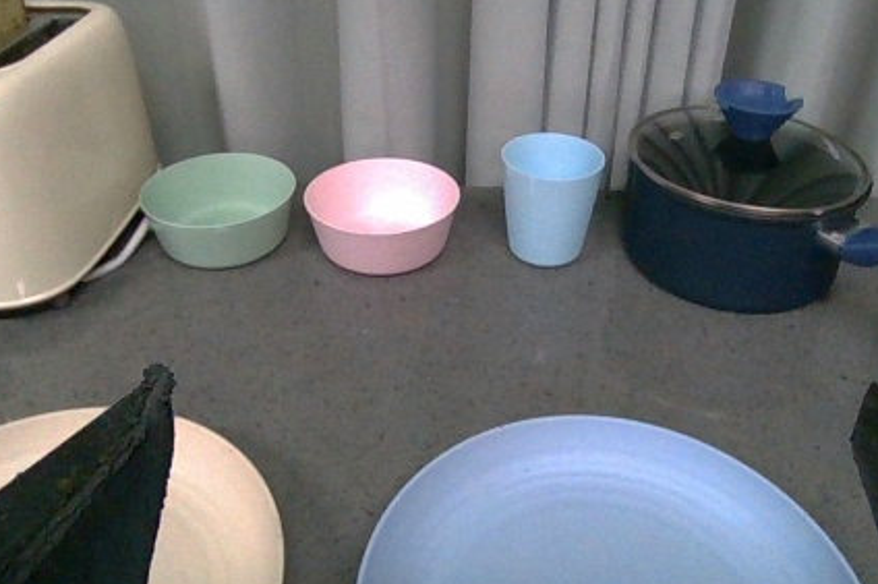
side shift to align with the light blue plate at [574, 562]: right: 5.7 cm
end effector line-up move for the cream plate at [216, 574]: left: 11.2 cm, down: 26.2 cm
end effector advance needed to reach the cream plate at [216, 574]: 17.0 cm
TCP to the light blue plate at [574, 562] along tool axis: 18.5 cm
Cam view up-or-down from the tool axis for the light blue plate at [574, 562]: down
